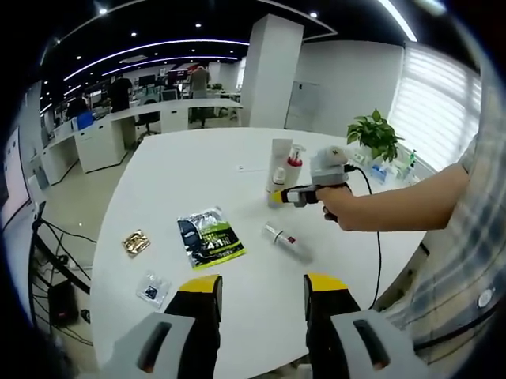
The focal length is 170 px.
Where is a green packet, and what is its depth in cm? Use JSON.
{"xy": [211, 242], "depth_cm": 34.1}
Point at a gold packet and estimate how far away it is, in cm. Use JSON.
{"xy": [137, 241], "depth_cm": 29.6}
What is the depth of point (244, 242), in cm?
35.9
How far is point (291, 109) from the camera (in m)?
3.31
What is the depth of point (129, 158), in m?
2.08
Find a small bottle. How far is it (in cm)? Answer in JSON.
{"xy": [277, 185], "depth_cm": 44.0}
